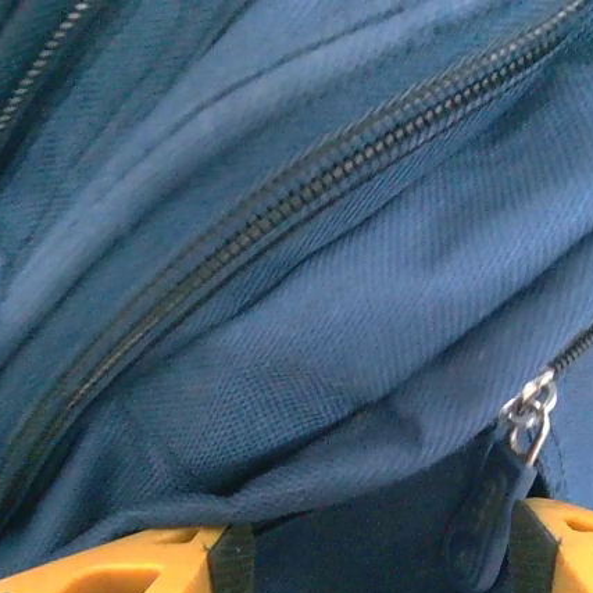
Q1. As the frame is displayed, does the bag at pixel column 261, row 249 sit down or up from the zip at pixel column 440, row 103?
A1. Down

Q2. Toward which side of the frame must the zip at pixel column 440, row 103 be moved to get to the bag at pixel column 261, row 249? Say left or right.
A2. Left

